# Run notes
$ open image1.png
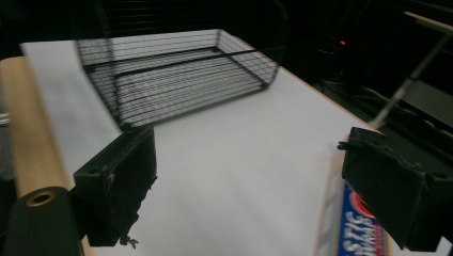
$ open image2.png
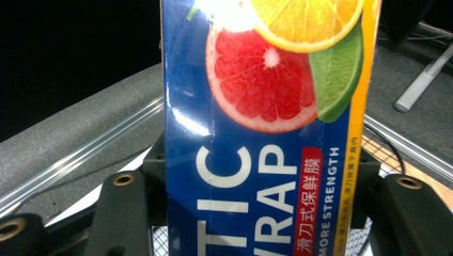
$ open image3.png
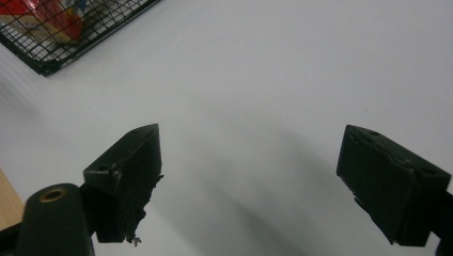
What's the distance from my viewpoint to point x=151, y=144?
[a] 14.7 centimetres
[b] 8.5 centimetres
b
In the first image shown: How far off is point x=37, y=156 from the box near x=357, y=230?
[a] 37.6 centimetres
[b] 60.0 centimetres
a
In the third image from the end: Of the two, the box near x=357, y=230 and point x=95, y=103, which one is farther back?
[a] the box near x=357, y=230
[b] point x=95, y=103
b
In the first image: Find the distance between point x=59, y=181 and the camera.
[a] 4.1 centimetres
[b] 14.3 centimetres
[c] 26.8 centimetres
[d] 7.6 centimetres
c
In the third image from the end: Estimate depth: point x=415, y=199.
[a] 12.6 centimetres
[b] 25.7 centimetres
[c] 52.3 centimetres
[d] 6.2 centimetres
d
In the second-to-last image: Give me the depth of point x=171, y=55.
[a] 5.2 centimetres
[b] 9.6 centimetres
a
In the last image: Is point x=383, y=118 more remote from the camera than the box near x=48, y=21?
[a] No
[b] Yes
a
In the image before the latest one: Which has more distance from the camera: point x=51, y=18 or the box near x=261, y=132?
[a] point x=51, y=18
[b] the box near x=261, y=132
a
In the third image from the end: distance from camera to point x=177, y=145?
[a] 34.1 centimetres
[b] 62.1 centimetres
a
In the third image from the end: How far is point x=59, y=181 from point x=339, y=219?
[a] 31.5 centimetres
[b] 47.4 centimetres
a
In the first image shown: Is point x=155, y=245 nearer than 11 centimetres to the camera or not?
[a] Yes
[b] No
b
